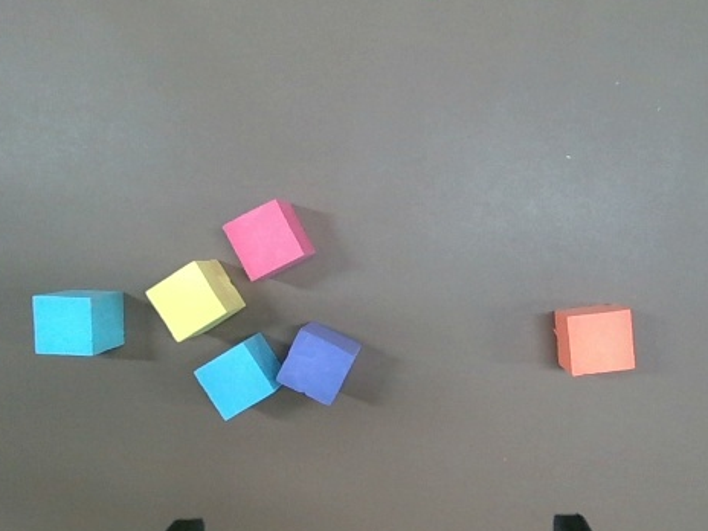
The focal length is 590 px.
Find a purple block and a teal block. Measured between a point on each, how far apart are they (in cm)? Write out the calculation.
Purple block: pixel (319, 360), depth ≈ 57.9 cm
Teal block: pixel (75, 322), depth ≈ 57.7 cm
Difference in the image plane ≈ 24.3 cm
Depth difference = 57.9 - 57.7 = 0.2 cm
Distance = sqrt(difference in the image plane^2 + depth difference^2) = sqrt(24.3^2 + 0.2^2) = 24.3 cm
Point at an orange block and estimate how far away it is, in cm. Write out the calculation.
Location: (594, 336)
Opposite edges: (557, 344), (632, 335)
Apparent size = sqrt((632 - 557)^2 + (344 - 335)^2) = 76 px
Physical size ≈ 7.0 cm
Depth = focal length * physical size / apparent size = 590 * 7.0 / 76 = 54.3 cm
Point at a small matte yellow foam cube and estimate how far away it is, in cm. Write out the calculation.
Location: (197, 298)
Opposite edges: (162, 320), (227, 278)
Apparent size = sqrt((227 - 162)^2 + (320 - 278)^2) = 77 px
Physical size ≈ 7.5 cm
Depth = focal length * physical size / apparent size = 590 * 7.5 / 77 = 57.5 cm
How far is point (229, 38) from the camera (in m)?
0.598
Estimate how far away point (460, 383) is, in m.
0.634
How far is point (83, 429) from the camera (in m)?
0.654
